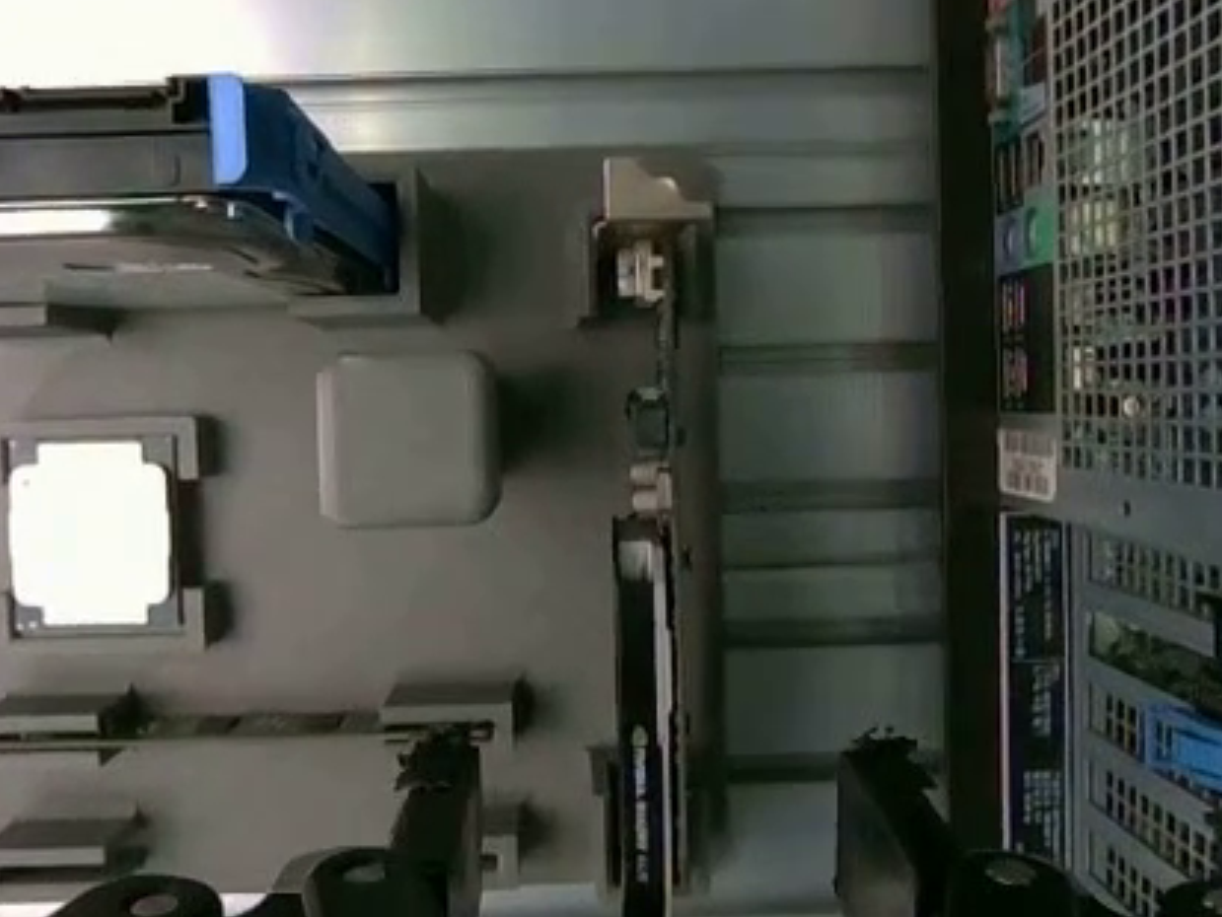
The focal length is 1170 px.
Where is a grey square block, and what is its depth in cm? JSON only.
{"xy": [403, 421], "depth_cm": 18.9}
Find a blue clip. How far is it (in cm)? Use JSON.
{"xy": [273, 155], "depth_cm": 17.8}
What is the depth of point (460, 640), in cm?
33.1
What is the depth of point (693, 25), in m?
0.331
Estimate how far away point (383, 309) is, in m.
0.290
